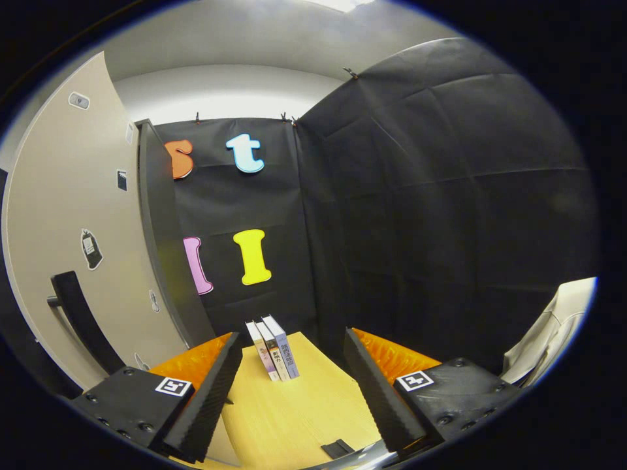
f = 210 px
* **farther of the surface at <434, 132> and the surface at <148, 145>:** The surface at <434, 132>
* **farther of the surface at <314, 239> and the surface at <443, 139>:** The surface at <314, 239>
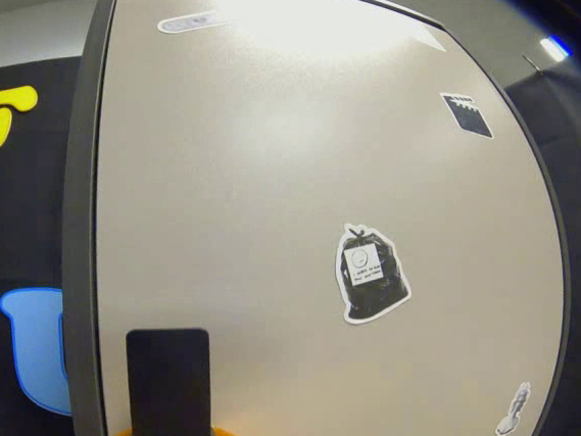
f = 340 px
* **farther of the surface at <146, 252> and the surface at <206, 113>:** The surface at <206, 113>
* **farther of the surface at <224, 222> and the surface at <450, 327>:** The surface at <450, 327>
